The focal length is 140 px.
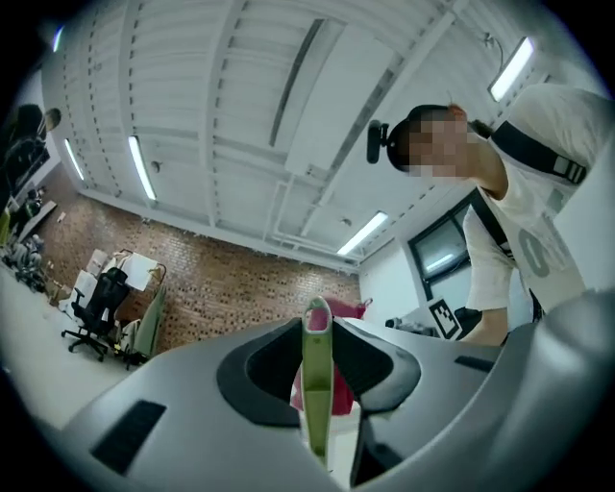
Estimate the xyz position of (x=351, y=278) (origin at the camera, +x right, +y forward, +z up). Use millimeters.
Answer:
(921, 3301, -758)

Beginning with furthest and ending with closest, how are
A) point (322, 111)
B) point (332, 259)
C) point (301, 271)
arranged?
1. point (332, 259)
2. point (301, 271)
3. point (322, 111)

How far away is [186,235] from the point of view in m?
2.272

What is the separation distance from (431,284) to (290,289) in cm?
247.4

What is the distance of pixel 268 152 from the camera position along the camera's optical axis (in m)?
1.678

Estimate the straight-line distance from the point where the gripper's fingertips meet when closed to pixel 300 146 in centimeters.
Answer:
165.0

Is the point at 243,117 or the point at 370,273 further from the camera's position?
the point at 370,273

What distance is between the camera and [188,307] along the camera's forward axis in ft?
5.711

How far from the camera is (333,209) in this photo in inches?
95.97

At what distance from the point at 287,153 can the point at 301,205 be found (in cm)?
88.2

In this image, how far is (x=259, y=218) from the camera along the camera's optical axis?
2.677m

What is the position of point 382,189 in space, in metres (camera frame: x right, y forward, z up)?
(1.102, 2.043, 0.879)

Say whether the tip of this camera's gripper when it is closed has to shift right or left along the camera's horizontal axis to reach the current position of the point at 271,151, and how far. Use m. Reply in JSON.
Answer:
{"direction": "left", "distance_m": 0.542}

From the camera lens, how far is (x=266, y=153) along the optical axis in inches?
66.49

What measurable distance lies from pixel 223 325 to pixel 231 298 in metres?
0.442

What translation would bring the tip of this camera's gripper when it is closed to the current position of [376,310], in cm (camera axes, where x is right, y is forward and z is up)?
(124.3, 244.7, -121.4)

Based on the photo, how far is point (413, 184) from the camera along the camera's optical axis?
190.0cm

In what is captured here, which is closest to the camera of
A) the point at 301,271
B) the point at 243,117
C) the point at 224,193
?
the point at 243,117

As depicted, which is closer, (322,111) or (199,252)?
(322,111)

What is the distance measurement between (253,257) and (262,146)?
1894 mm

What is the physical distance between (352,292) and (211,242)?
3084mm

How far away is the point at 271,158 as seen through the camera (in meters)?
1.745

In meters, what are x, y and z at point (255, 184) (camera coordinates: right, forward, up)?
(-0.892, 2.084, 0.960)

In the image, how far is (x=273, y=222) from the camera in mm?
2671

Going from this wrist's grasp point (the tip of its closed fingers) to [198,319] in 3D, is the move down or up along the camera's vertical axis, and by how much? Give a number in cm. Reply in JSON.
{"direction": "down", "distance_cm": 106.0}

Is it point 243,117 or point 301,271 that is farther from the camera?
point 301,271

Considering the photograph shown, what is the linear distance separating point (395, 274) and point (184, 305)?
357.2 centimetres
